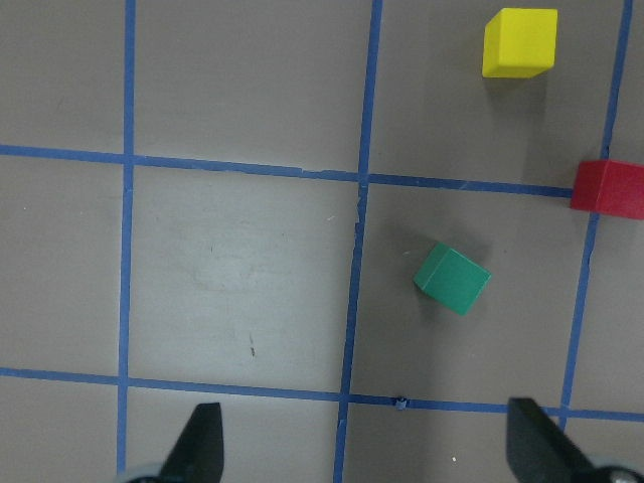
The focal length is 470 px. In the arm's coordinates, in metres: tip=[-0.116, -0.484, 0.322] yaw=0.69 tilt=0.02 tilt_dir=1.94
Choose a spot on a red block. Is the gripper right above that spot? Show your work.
Red block: at (609, 185)
Going straight down, the gripper lands at: (336, 269)
Error right in the picture ≈ 0.252 m
Error up in the picture ≈ 0.080 m
Picture right, in the arm's axes = (cos(yaw), sin(yaw)) = (cos(0.69), sin(0.69)) = (0.771, 0.637)
Picture up, in the arm's axes = (-sin(yaw), cos(yaw)) = (-0.637, 0.771)
Move = error right × picture right + error up × picture up = 0.252 × (0.771, 0.637) + 0.080 × (-0.637, 0.771) = (0.143, 0.222) m
New position = tip + move = (-0.116, -0.484) + (0.143, 0.222) = (0.027, -0.262) m
Length of the move = √(0.143² + 0.222²) = 0.264 m
Lined up (within 0.02 m)? 0.264 ≥ 0.02, so no
